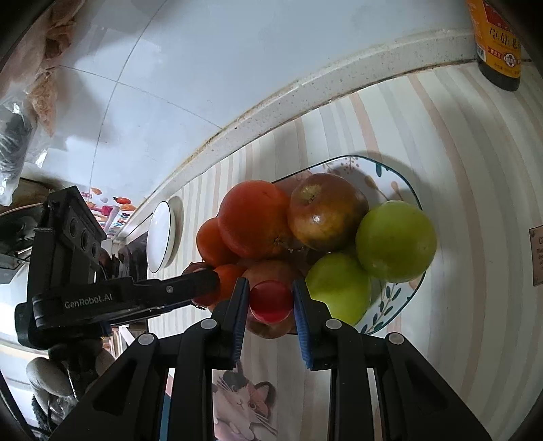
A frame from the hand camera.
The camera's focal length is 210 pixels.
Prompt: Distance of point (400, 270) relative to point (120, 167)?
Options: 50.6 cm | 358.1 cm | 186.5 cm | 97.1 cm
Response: 50.6 cm

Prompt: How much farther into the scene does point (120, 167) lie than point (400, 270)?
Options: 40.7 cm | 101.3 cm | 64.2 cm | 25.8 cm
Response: 25.8 cm

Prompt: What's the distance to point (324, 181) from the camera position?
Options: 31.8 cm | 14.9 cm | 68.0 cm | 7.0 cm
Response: 14.9 cm

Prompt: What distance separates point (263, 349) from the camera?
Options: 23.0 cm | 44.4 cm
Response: 23.0 cm

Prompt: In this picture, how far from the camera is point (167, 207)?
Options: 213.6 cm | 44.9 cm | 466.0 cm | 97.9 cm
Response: 44.9 cm

